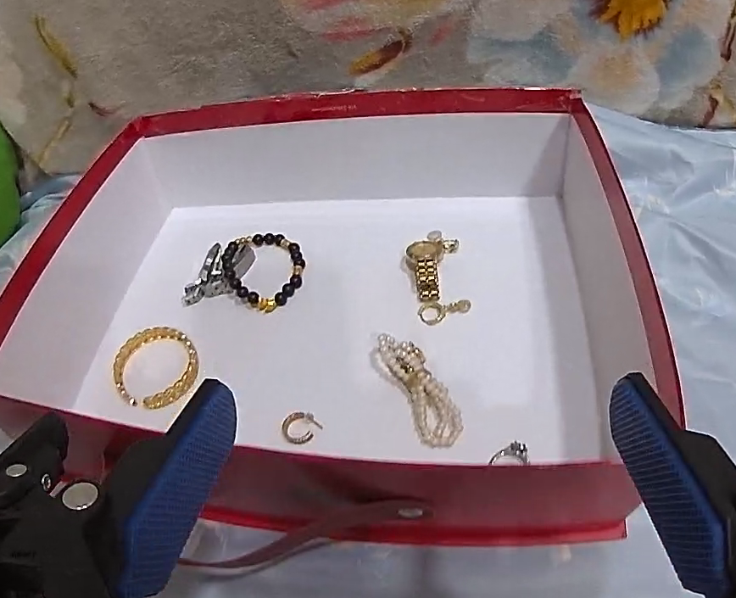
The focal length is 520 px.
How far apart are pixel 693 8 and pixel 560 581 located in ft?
1.289

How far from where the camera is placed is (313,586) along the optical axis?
0.217 metres

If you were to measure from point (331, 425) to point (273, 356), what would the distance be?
6.0 cm

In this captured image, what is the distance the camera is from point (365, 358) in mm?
298

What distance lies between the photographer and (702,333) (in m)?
0.281

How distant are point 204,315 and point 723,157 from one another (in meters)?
0.396

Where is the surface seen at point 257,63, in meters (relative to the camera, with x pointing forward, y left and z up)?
(0.393, 0.095, 0.189)

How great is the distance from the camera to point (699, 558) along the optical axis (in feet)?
0.211

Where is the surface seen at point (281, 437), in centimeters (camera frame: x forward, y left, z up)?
(27.3, 4.7, -7.4)

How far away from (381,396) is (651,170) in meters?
0.253

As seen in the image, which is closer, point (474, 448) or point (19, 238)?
point (474, 448)

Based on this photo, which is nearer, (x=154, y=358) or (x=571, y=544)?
(x=571, y=544)

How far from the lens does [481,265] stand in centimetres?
33.2

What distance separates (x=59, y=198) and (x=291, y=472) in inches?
18.26

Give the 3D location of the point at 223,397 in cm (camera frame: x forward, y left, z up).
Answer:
(11.3, 3.2, -2.2)

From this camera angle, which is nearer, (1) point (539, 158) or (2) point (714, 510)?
(2) point (714, 510)

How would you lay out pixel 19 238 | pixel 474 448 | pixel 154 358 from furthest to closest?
pixel 19 238 → pixel 154 358 → pixel 474 448

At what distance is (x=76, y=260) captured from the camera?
307mm

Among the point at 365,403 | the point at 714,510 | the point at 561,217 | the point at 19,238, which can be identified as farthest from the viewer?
the point at 19,238

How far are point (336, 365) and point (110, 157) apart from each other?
8.62 inches

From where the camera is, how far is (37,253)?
10.70 inches

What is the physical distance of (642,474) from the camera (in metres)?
0.090

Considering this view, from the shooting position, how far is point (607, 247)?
253 millimetres
